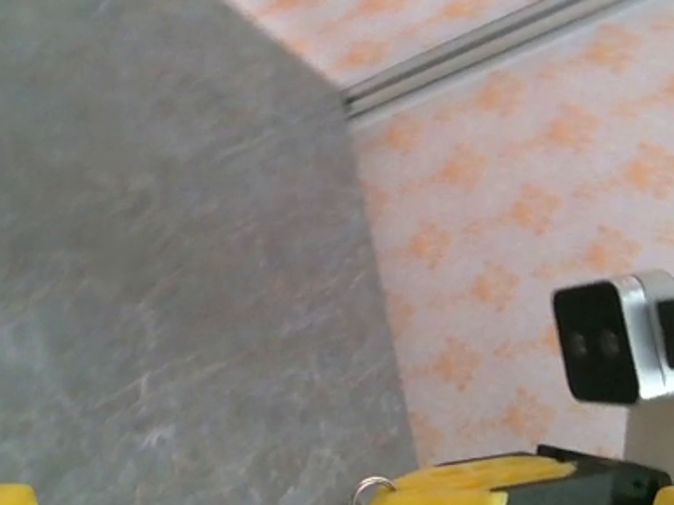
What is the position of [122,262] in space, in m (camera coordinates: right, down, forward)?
(-0.124, 0.006, 0.395)

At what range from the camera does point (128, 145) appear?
429 mm

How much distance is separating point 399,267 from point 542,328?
18.0 cm

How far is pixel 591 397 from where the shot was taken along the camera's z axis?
23.9cm

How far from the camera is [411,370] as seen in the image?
0.774 m

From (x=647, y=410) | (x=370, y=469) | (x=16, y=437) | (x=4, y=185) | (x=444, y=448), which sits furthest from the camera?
(x=444, y=448)

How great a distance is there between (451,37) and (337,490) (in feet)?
1.698

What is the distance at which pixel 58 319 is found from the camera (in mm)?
342

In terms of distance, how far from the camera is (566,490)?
0.611 ft

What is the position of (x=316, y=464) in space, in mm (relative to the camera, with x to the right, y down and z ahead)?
(-15, 157, 507)

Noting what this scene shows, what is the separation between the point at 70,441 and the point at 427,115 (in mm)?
606

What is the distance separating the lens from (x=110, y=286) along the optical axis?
14.93 inches

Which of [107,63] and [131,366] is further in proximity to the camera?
[107,63]

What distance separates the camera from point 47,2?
15.93 inches

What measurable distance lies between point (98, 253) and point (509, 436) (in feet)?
1.609

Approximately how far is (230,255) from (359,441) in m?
0.203

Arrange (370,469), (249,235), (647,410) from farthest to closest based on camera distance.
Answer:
(370,469), (249,235), (647,410)

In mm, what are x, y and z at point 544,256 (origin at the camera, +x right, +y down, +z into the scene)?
(219, 5, 724)

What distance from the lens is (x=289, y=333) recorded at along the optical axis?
0.532 metres

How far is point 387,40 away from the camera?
30.30 inches

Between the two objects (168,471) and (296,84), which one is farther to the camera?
(296,84)

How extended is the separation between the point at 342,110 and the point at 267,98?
166 millimetres
